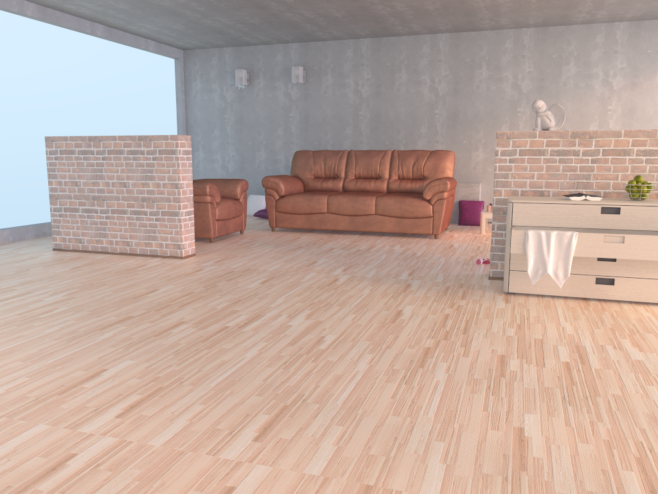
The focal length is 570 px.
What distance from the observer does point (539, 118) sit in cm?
394

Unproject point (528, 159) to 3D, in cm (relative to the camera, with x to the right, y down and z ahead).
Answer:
(138, -60, 394)

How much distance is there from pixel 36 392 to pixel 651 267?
3293 mm

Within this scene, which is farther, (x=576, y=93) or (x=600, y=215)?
(x=576, y=93)

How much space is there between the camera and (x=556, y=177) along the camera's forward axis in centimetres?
390

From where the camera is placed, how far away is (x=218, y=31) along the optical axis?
24.1 ft

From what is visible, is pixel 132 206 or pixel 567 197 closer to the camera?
pixel 567 197

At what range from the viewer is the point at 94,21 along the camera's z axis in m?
6.82

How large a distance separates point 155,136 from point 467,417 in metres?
3.80

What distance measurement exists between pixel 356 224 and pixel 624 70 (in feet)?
12.4

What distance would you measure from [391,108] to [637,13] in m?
3.06

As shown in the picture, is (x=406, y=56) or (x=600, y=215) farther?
(x=406, y=56)

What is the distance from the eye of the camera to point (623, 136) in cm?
374

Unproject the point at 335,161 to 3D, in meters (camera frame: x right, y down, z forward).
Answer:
(0.08, -1.07, 7.13)

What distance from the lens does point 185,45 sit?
833 centimetres

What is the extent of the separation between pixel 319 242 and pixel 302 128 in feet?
9.40

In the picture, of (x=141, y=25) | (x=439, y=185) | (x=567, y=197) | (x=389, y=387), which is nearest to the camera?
(x=389, y=387)

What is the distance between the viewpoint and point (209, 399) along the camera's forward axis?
6.87 feet

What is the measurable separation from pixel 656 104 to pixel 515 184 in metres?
4.04

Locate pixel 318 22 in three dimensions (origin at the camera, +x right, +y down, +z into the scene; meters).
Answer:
(-0.13, -2.70, 6.87)

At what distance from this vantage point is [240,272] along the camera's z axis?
4.38 m

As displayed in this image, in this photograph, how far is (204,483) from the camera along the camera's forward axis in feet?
5.11

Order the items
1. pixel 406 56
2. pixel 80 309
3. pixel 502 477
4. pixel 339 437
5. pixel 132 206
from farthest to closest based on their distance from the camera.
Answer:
pixel 406 56, pixel 132 206, pixel 80 309, pixel 339 437, pixel 502 477
